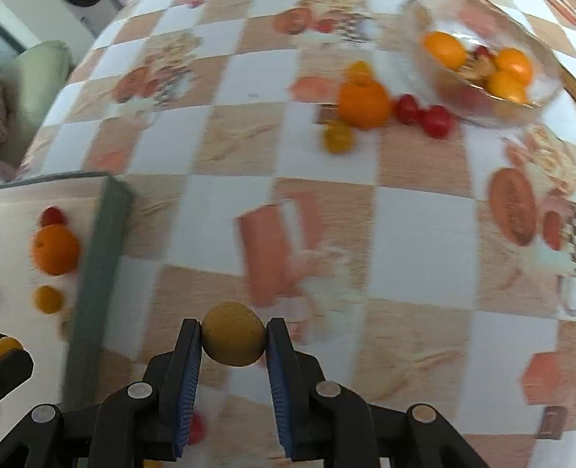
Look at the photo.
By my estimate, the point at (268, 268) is 18.1 cm from the camera.
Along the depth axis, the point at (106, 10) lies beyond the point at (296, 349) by 117.3 cm.
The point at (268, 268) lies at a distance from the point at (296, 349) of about 4.8 cm.
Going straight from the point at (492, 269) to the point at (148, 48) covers 37.9 cm.
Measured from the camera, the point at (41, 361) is 17.7 cm away.
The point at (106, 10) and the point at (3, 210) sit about 184.5 cm from each other.
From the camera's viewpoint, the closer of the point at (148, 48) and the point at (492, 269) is the point at (492, 269).
